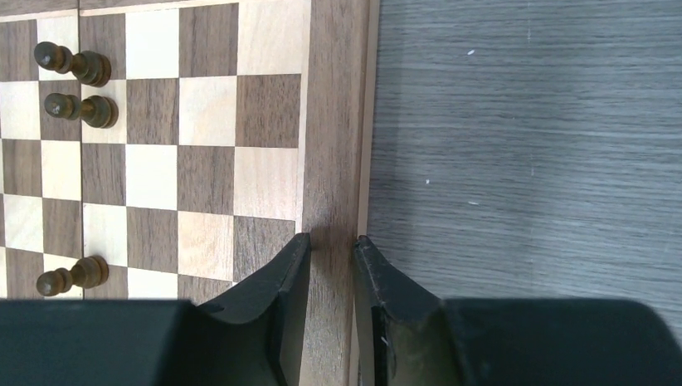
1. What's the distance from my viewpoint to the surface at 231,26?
Maybe 16.6 centimetres.
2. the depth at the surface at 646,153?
Looks like 14.1 centimetres.
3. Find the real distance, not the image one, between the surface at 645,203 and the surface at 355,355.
Best guess: 13.3 centimetres.
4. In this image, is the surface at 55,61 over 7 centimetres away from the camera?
yes
